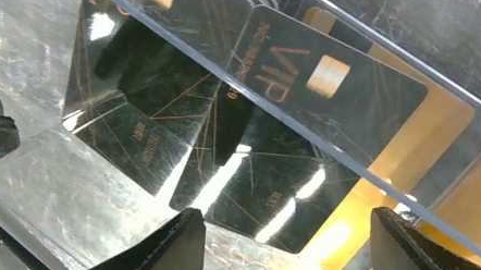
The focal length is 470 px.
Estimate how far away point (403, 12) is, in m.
0.13
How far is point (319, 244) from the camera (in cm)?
17.6
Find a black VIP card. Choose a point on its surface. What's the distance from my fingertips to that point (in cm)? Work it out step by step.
Where the fingertips would meet: pixel (287, 217), depth ≈ 14.9 cm
Black VIP card: pixel (349, 98), depth ≈ 13.7 cm
Forward = object depth - fingertip depth = 13.7 - 14.9 = -1.2 cm
Right of the fingertips ≈ 1.8 cm
Down from the fingertips ≈ -3.6 cm
Distance = √(forward² + right² + down²) = √((-1.2)² + 1.8² + (-3.6)²) = 4.2 cm
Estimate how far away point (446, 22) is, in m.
0.13
